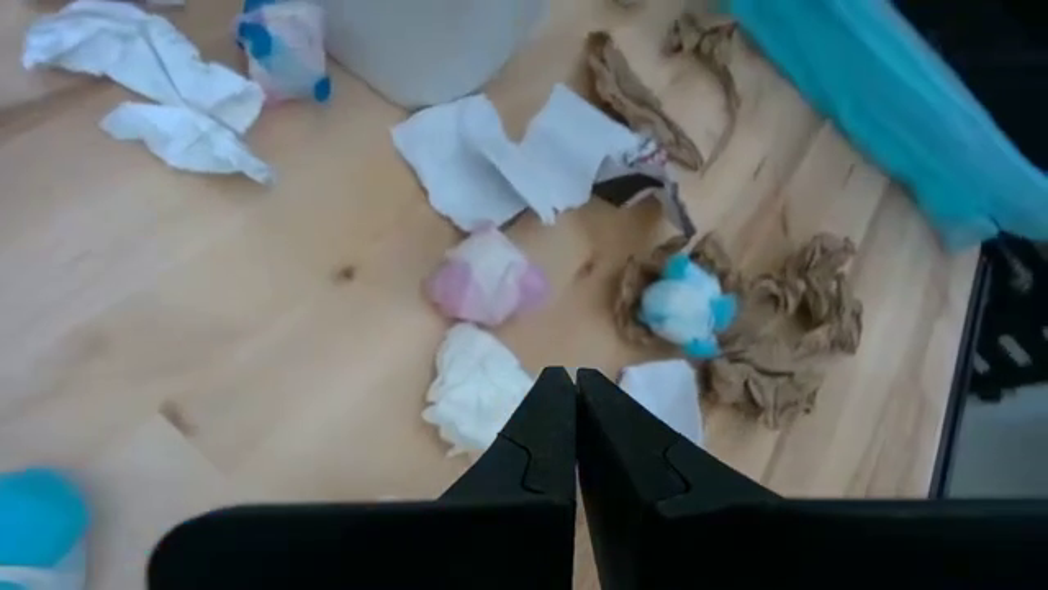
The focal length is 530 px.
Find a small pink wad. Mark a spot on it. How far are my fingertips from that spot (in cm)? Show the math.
Where the fingertips would meet: pixel (577, 393), depth ≈ 11.0 cm
Small pink wad: pixel (487, 284), depth ≈ 26.5 cm
Ahead = object depth − fingertip depth = 26.5 − 11.0 = 15.5 cm
Right of the fingertips ≈ -3.1 cm
Down from the fingertips ≈ -2.7 cm
Distance = √(ahead² + right² + down²) = √(15.5² + (-3.1)² + (-2.7)²) = 16.0 cm
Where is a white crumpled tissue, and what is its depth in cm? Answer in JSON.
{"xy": [478, 389], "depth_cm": 25.3}
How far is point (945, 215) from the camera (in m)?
0.542
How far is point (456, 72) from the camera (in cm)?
29.6
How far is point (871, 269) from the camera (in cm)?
46.8
